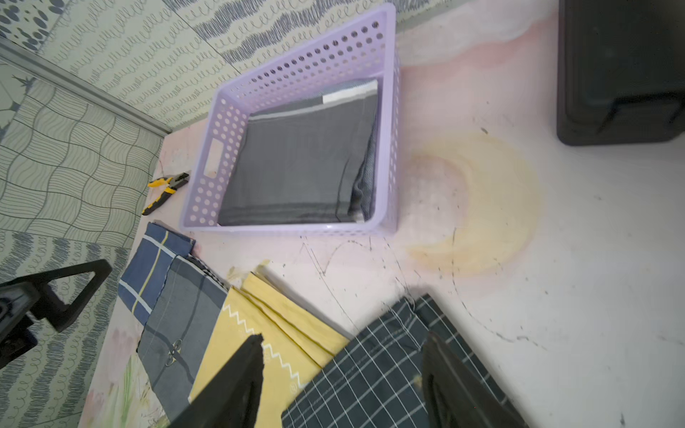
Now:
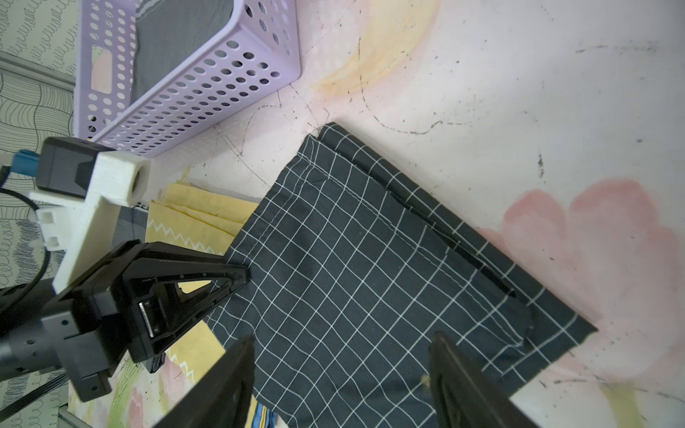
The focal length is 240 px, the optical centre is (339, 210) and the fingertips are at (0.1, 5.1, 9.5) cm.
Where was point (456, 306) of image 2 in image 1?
out of view
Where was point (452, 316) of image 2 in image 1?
out of view
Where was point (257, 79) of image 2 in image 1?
[361, 233]
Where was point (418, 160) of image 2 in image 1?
[501, 362]
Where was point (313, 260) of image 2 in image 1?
[387, 416]
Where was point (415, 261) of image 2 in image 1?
out of view
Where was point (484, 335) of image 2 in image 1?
out of view
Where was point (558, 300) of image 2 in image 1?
out of view
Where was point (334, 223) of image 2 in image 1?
[416, 390]
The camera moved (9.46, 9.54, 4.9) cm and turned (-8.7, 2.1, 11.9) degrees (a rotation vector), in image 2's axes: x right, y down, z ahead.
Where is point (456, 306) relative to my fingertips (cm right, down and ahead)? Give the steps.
Match in image 1: out of view, so can't triangulate
Depth by eye: about 15.6 cm
Right of the camera: about 7.6 cm
Down from the camera: about 5.8 cm
Offset = (right, down, depth) - fingertips = (7.6, 5.8, 15.6) - (0.1, 5.1, 9.5) = (7.5, 0.7, 6.1) cm
If I closed now, would that point be between the fingertips? no
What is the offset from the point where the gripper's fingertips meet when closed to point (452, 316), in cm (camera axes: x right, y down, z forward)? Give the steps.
Match in image 1: out of view, so can't triangulate
Depth by eye: about 15.7 cm
Right of the camera: about 7.4 cm
Down from the camera: about 6.5 cm
Offset = (right, down, depth) - fingertips = (7.4, 6.5, 15.7) - (0.1, 5.1, 9.5) = (7.3, 1.4, 6.2) cm
If I closed now, would that point be between the fingertips? no
